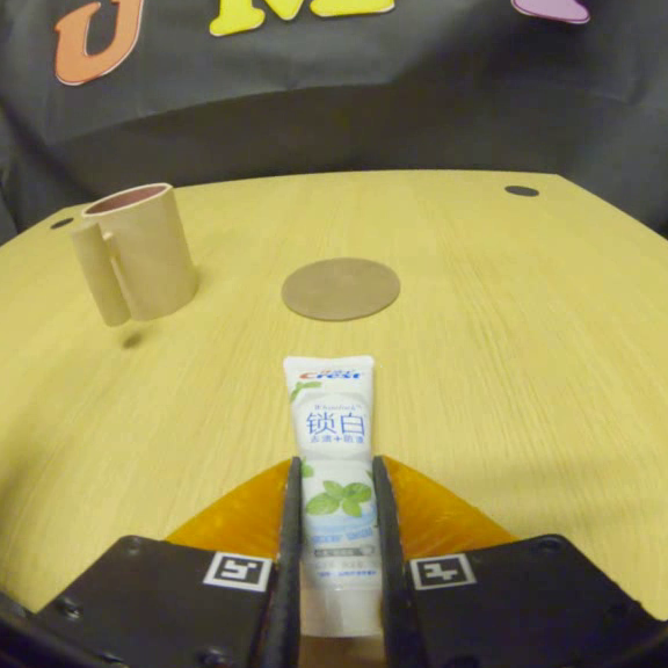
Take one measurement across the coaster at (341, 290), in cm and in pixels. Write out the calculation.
Actual span ≈ 8.8 cm
Edges: (282, 289), (400, 289)
Apparent span = 400 − 282 = 118 px
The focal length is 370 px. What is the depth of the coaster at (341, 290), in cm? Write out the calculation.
Depth = focal length × actual span / apparent span = 370 × 8.8 / 118 = 27.6 cm
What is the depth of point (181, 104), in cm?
54.7
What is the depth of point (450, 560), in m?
0.062
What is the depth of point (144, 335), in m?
0.238
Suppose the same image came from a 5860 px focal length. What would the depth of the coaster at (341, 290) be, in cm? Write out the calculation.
Depth = focal length × actual span / apparent span = 5860 × 8.8 / 118 = 437.0 cm
